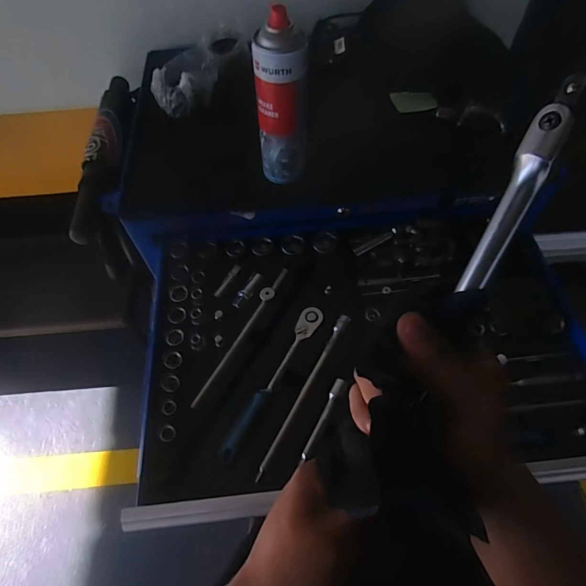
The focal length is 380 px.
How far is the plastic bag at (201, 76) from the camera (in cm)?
70.1
